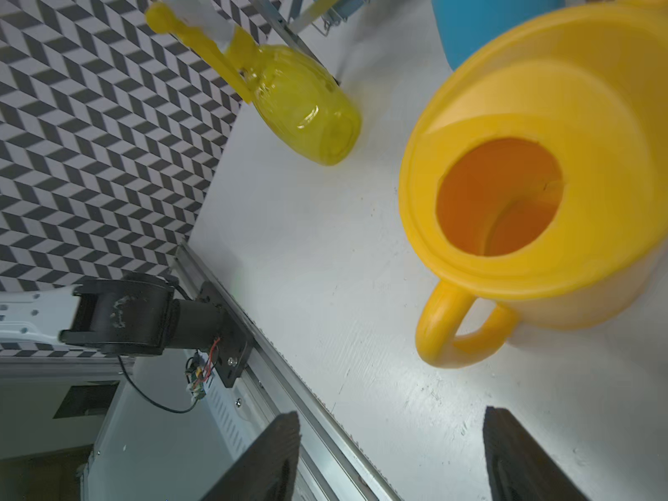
Input: What's the distance from my viewpoint to the spot at column 46, row 41 (inches)? A rough figure will do. Number only.
Output: 19
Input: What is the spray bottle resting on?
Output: The spray bottle is on the light grey tabletop.
Input: From this vantage point, how far off is the translucent yellow spray bottle at column 300, row 113 (inches)? A rough figure will do. Number only.
Output: 12
Input: The spot at column 210, row 27 nearer to the lens than the spot at column 437, row 96? (Y/N)
Output: N
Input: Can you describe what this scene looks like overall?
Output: A light grey tabletop with a metal edge holds several colourful items, including a large yellow pot-like object with handles, a yellow spray bottle and something blue. Dark gripper fingers show at the bottom, and a black and white mechanical arm or bracket is attached at the table's edge. The floor or surface beyond has a black, white and grey geometric pattern.
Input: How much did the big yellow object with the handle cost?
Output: The photo can't tell us its price.
Input: depth from camera for the spot at column 206, row 100
In inches, please. A rough figure will do. Number only.
Output: 24
